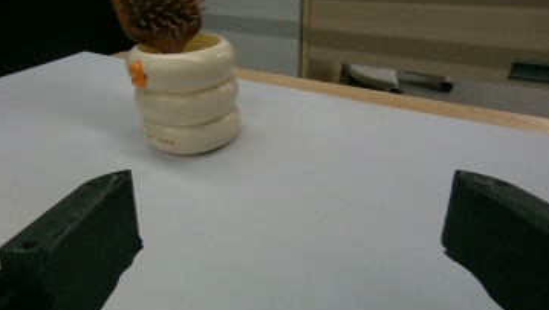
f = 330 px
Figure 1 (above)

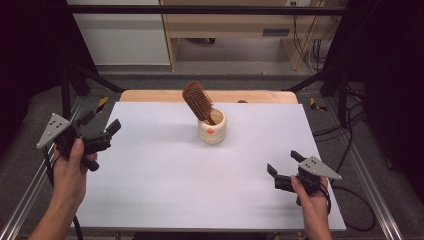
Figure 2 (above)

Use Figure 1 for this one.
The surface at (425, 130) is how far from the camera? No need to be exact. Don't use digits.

thirty-six centimetres

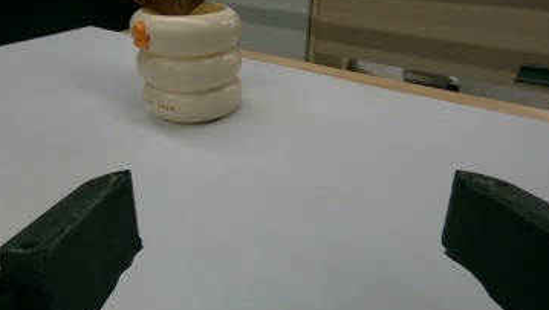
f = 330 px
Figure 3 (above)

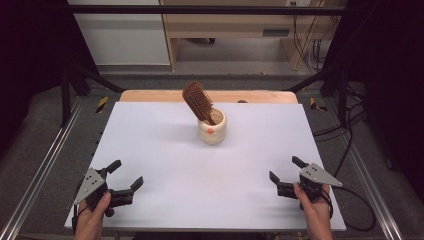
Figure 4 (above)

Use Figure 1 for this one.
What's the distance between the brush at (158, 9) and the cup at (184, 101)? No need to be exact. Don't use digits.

nine centimetres

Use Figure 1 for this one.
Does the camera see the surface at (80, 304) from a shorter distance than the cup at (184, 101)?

yes

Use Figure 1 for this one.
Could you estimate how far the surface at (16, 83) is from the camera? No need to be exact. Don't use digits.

fifty-one centimetres

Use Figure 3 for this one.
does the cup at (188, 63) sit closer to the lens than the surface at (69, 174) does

no

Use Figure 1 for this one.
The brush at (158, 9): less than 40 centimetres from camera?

yes

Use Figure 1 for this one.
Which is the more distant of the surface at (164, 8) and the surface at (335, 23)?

the surface at (335, 23)

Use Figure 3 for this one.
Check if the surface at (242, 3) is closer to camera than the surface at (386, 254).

no

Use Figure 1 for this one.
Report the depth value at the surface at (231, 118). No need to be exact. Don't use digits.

thirty-four centimetres

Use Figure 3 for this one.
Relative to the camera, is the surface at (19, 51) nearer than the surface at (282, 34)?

yes

